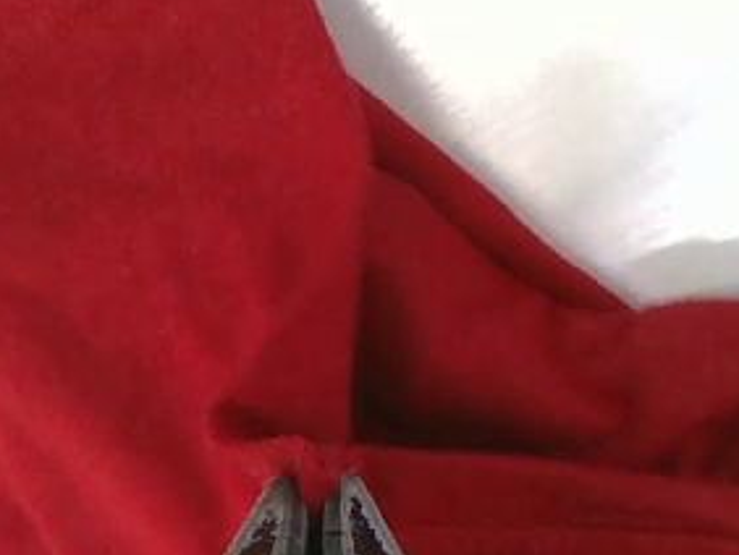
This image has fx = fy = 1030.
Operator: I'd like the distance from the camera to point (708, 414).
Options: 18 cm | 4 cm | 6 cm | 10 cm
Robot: 18 cm
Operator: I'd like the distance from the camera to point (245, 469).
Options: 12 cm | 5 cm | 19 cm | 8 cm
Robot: 19 cm
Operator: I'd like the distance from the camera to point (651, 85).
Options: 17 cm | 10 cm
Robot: 17 cm
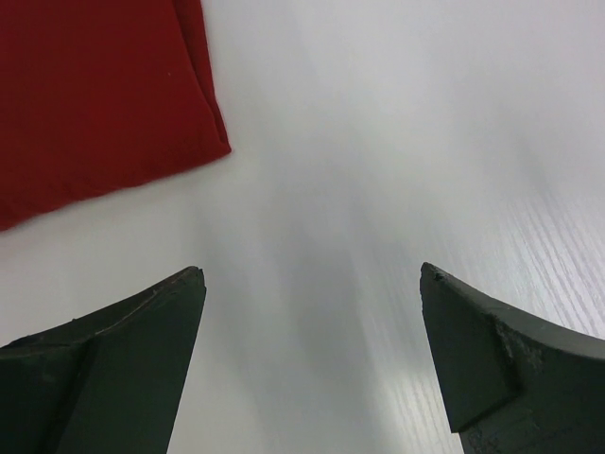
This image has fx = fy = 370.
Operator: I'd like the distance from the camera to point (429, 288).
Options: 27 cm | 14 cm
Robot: 14 cm
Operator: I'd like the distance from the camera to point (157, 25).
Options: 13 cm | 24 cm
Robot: 24 cm
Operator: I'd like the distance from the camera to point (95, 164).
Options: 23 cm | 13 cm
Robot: 23 cm
